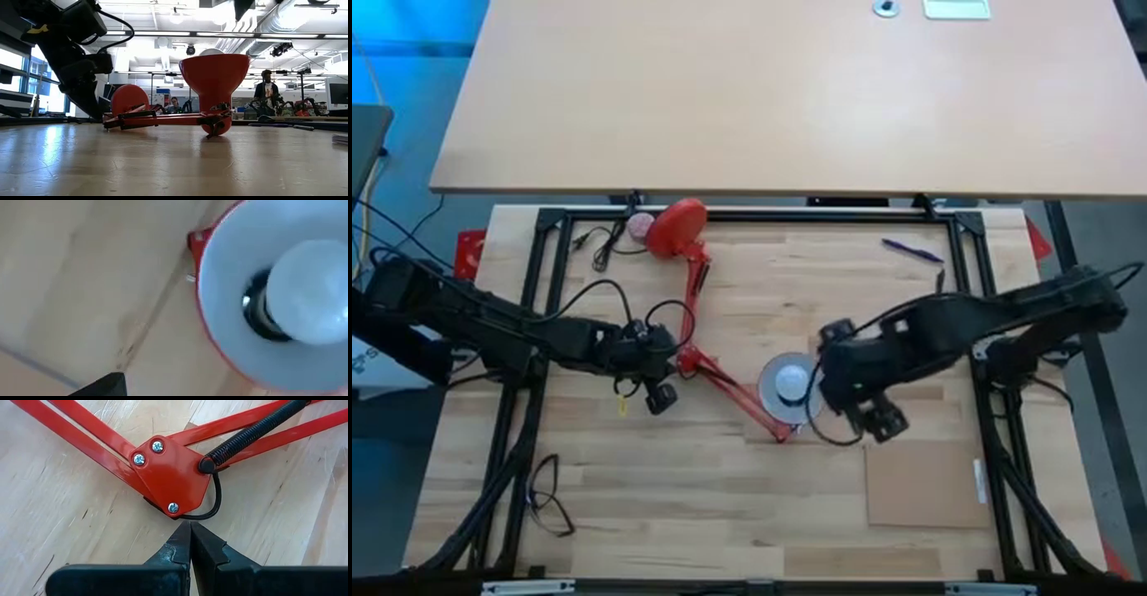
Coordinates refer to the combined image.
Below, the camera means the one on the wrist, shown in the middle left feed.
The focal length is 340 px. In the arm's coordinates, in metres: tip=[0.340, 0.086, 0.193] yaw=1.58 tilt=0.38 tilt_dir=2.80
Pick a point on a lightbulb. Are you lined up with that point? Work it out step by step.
Lightbulb: pixel (321, 291)
Where the gripper would land: (191, 347)
Gap right in the picture ≈ 0.058 m
Gap up in the picture ≈ 0.038 m
Picture right, in the arm's axes = (cos(yaw), sin(yaw)) = (cos(1.58), sin(1.58)) = (-0.009, 1.000)
Picture up, in the arm's axes = (-sin(yaw), cos(yaw)) = (-1.000, -0.009)
Move = gap right × picture right + gap up × picture up = 0.058 × (-0.009, 1.000) + 0.038 × (-1.000, -0.009) = (-0.039, 0.058) m
Target = tip + move = (0.340, 0.086) + (-0.039, 0.058) = (0.301, 0.144) m
Distance to move = √((-0.039)² + 0.058²) = 0.070 m
Lined up (within 0.02 m)? 0.070 ≥ 0.02, so no
